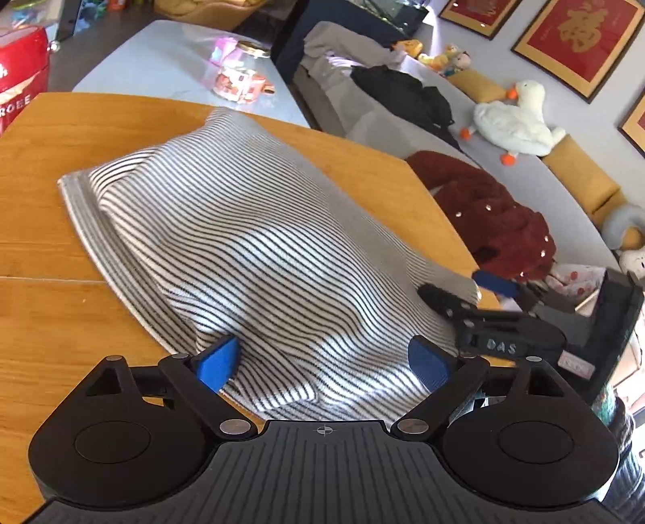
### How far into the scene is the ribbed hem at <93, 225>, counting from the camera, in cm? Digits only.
15

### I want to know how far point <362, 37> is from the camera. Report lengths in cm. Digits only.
182

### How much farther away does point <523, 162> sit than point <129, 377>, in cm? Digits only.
113

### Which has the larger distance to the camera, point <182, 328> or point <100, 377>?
point <182, 328>

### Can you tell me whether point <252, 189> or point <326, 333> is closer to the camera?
point <326, 333>

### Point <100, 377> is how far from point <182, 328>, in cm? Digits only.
8

